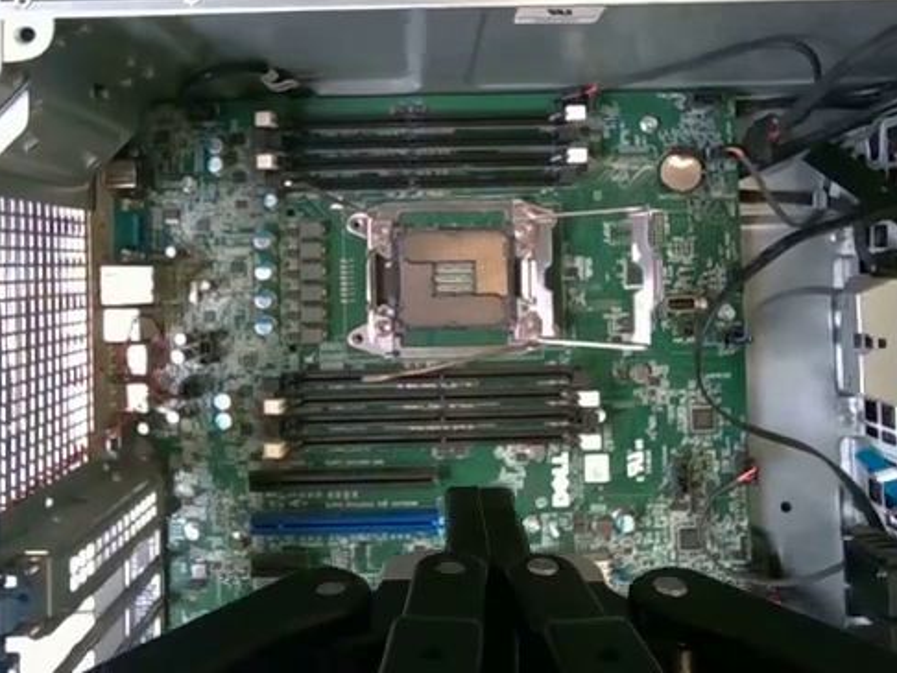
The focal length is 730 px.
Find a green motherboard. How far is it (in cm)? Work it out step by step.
Position in the image: (419, 295)
Endpoints: (148, 367), (695, 323)
Size in the image = sqrt((695 - 148)**2 + (367 - 323)**2) = 549 px
Physical size ~ 26.6 cm
Depth = focal length * physical size / size in the image = 730 * 26.6 / 549 = 35.4 cm
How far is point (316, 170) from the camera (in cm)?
35.7
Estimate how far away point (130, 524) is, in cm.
31.0
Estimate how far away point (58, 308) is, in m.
0.29
